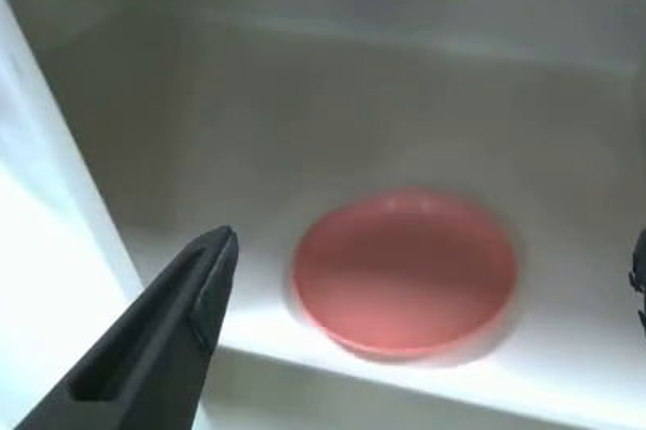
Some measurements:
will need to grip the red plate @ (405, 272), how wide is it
Around 0.169m.

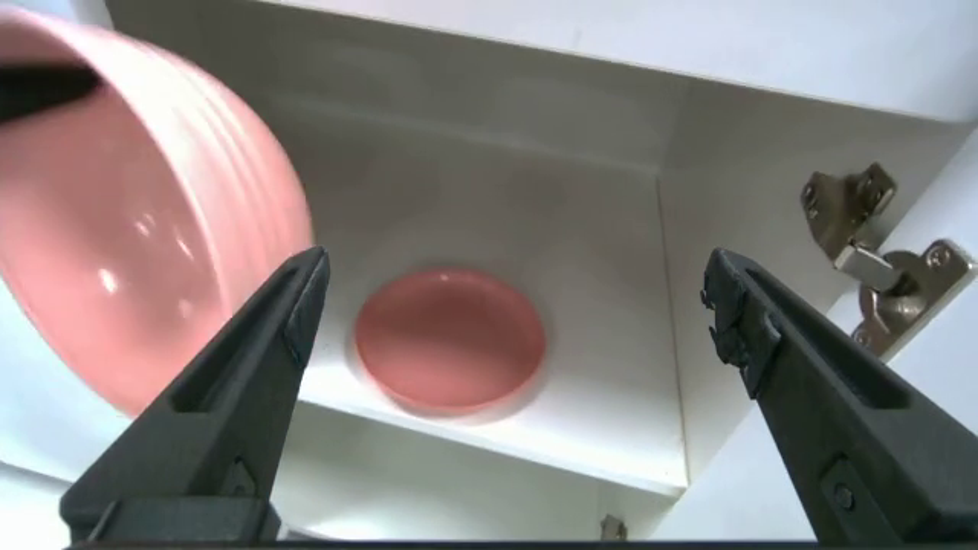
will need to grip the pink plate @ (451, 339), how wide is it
Around 0.162m.

